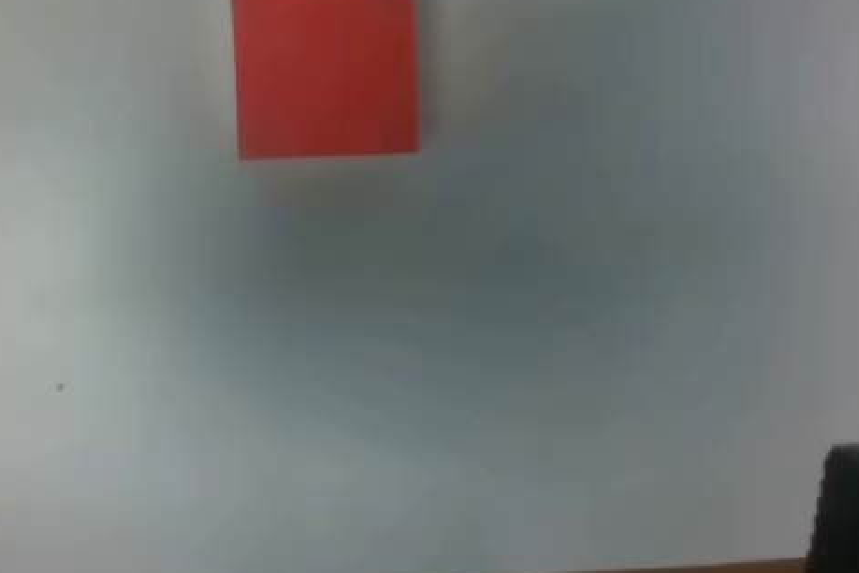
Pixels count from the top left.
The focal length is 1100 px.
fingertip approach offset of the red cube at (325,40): 13.4 cm
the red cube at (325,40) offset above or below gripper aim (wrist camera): Up by 2.2 cm
